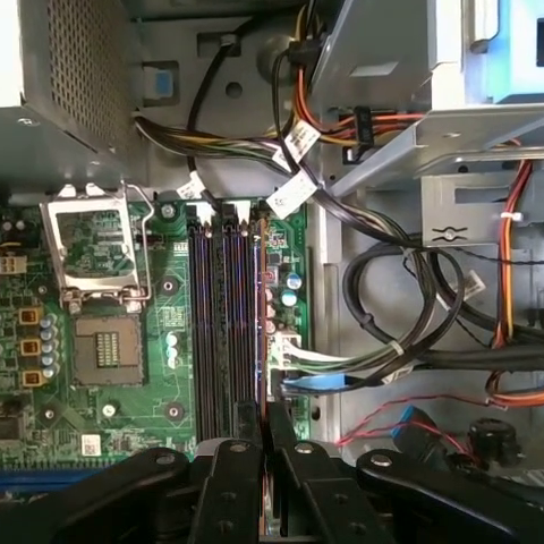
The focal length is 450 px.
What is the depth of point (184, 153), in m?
0.25
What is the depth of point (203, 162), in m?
0.27
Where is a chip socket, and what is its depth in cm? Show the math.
Pixel: (108, 342)
Edge pixels: (75, 350), (142, 350)
Apparent size = 142 − 75 = 67 px
Real size ≈ 4.0 cm
Depth = focal length × real size ÷ apparent size = 450 × 4.0 ÷ 67 = 26.9 cm
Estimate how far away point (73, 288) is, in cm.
25.9
